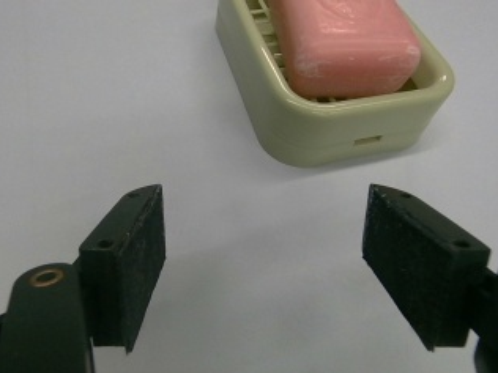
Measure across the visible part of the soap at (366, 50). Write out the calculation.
Physical span ≈ 5.7 cm
Edges: (279, 50), (419, 50)
Span in the image = 419 − 279 = 140 px
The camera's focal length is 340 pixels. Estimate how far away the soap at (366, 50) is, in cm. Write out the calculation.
Depth = focal length × physical span ÷ span in the image = 340 × 5.7 ÷ 140 = 13.8 cm
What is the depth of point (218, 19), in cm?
19.6
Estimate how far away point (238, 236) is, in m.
0.14
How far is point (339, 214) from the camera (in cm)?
14.7
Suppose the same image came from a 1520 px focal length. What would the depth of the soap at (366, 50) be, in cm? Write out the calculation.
Depth = focal length × physical span ÷ span in the image = 1520 × 5.7 ÷ 140 = 61.9 cm
